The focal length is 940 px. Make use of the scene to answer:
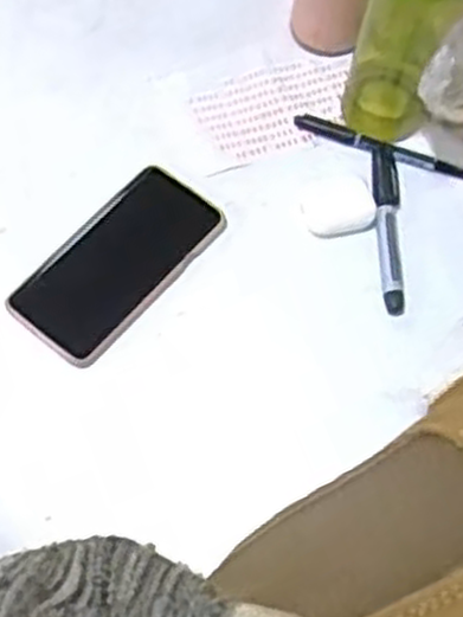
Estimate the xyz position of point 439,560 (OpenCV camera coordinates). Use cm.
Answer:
(4.9, 6.0, 22.2)

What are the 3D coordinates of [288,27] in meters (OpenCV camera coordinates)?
(0.048, -0.239, 0.816)

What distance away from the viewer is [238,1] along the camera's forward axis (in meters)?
0.83

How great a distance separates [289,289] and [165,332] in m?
0.10

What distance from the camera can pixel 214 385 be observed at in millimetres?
674

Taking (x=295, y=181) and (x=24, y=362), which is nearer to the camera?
(x=24, y=362)

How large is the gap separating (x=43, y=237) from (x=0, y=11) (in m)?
0.23

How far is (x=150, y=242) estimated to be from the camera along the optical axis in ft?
2.26

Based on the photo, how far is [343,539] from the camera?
9.31 inches

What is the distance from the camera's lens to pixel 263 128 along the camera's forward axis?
2.492 feet

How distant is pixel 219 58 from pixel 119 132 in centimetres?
11.7

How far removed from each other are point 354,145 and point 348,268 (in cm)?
11.6

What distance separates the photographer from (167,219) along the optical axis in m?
0.70

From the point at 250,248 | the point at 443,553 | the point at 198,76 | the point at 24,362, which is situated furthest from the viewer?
the point at 198,76

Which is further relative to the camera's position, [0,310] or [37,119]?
[37,119]

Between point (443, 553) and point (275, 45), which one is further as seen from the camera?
point (275, 45)

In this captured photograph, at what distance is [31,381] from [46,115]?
0.777 feet

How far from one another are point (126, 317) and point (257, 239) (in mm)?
124

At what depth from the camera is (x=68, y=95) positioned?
2.518 ft

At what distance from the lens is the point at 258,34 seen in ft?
2.67

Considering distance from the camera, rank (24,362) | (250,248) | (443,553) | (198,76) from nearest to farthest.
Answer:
(443,553)
(24,362)
(250,248)
(198,76)

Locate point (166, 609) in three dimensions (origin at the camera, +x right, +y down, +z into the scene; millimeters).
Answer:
(-15, 69, 212)

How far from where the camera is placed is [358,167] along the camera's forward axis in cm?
74.5
